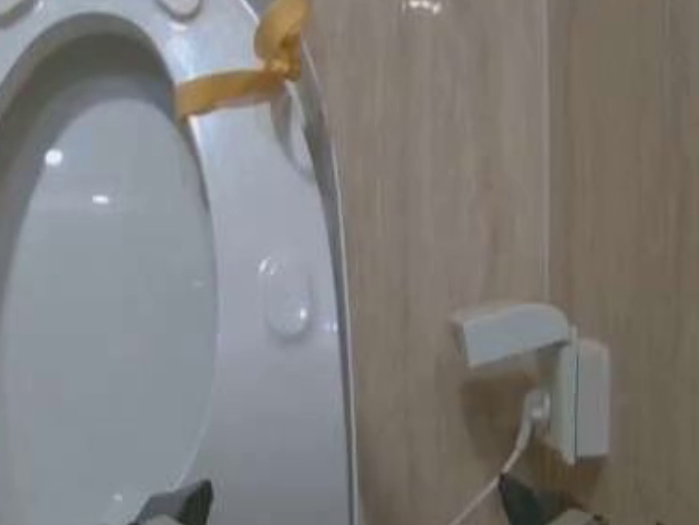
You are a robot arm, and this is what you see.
closer: the spot at pixel <180, 145> or the spot at pixel <277, 375>: The spot at pixel <277, 375>
true distance the spot at pixel <273, 89> to the spot at pixel <158, 6>: 0.106 metres
the spot at pixel <382, 76> vs the spot at pixel <273, 89> farther: The spot at pixel <382, 76>
front-most of the spot at pixel <425, 455>, the spot at pixel <158, 6>: The spot at pixel <158, 6>
the spot at pixel <32, 132> depth from viewpoint: 0.465 metres
the spot at pixel <382, 76> to the spot at pixel <180, 145> straight line: 0.328 metres
Distance (the spot at pixel <425, 455>, the spot at pixel <277, 375>): 0.357 metres
